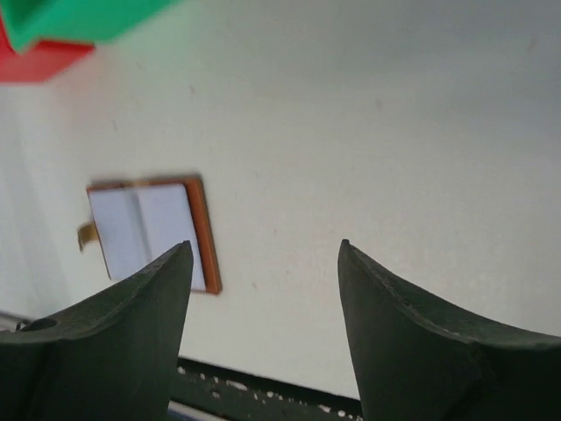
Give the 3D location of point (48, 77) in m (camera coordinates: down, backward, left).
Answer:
(-0.134, -0.369, 0.233)

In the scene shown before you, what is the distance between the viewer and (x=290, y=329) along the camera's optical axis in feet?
0.983

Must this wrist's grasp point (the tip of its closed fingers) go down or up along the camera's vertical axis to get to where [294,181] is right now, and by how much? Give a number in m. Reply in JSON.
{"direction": "up", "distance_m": 0.037}

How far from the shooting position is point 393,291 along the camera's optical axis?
0.097m

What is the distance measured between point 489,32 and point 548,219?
0.321ft

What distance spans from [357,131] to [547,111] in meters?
0.094

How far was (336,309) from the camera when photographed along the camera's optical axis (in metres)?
0.272

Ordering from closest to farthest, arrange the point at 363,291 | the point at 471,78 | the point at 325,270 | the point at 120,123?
the point at 363,291 → the point at 471,78 → the point at 325,270 → the point at 120,123

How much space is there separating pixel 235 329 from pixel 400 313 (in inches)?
10.61

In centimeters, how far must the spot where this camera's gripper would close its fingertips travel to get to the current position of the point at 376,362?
6.2

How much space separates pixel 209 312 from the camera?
34.4 centimetres

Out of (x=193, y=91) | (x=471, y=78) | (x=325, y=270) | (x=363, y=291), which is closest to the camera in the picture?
(x=363, y=291)

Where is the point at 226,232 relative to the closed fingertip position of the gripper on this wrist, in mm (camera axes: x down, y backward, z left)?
(1, -159, 38)

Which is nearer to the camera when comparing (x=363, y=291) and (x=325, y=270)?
(x=363, y=291)

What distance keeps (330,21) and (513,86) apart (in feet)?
0.345

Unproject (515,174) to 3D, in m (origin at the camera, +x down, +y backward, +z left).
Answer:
(-0.019, -0.196, -0.120)

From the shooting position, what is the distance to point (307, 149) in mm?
252

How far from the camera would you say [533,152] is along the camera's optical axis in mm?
190

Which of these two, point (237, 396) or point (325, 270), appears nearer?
point (325, 270)

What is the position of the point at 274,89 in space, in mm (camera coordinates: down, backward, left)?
(-81, -253, 4)

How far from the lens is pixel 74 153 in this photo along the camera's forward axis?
391 millimetres

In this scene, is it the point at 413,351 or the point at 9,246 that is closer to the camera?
the point at 413,351

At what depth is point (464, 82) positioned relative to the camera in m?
0.197

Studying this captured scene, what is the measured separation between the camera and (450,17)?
193mm

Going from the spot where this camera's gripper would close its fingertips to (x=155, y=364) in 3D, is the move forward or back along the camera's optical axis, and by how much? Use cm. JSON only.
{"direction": "back", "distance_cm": 4.8}

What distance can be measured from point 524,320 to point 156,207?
0.281 m

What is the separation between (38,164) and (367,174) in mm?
395
